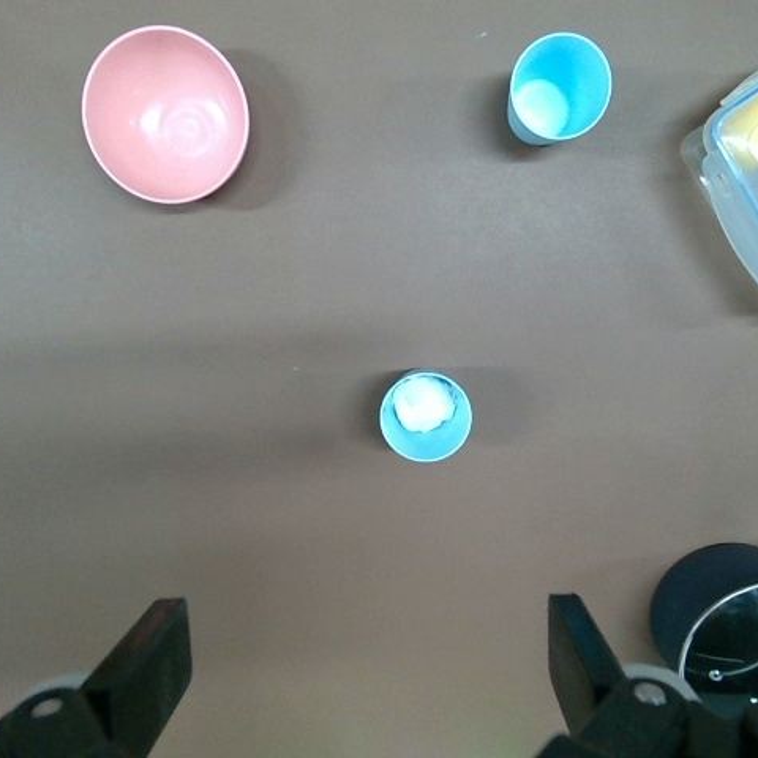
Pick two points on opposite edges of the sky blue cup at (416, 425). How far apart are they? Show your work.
Real size ~ 8.3 cm
Endpoints: (394, 449), (457, 385)
Size in pixels = sqrt((457 - 394)**2 + (449 - 385)**2) = 90 px
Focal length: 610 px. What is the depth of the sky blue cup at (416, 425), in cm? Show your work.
Distance = focal length * real size / size in pixels = 610 * 8.3 / 90 = 56.3 cm
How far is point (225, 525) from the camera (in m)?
0.62
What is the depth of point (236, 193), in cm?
55.1
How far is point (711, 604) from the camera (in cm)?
54.6
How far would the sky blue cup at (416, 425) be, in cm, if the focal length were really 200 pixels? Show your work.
Distance = focal length * real size / size in pixels = 200 * 8.3 / 90 = 18.4 cm
